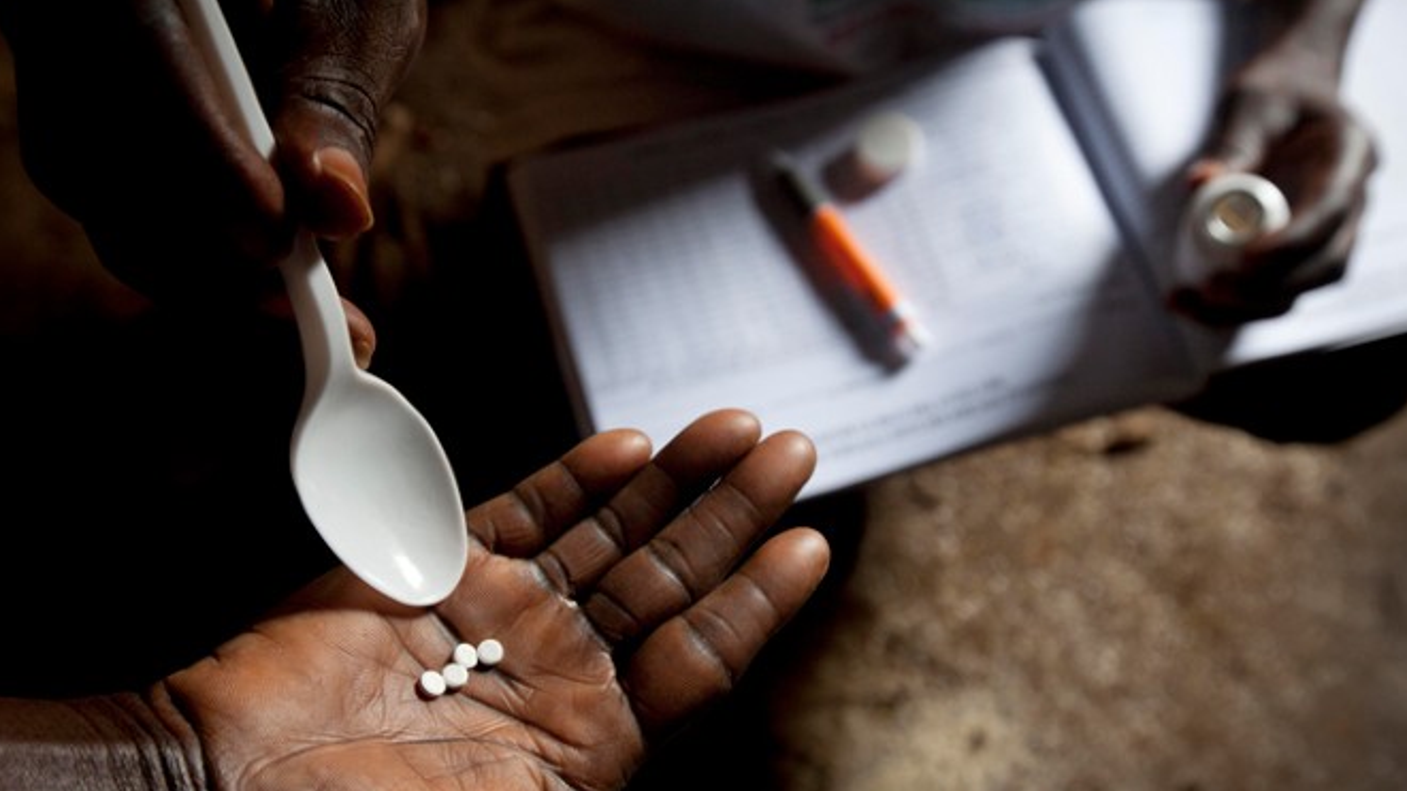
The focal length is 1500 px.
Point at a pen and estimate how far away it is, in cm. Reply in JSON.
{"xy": [851, 261], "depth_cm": 69.9}
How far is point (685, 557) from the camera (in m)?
0.647
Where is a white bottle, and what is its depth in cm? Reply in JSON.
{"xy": [1226, 222], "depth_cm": 67.0}
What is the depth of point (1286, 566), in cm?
96.7
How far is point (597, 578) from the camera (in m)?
0.657
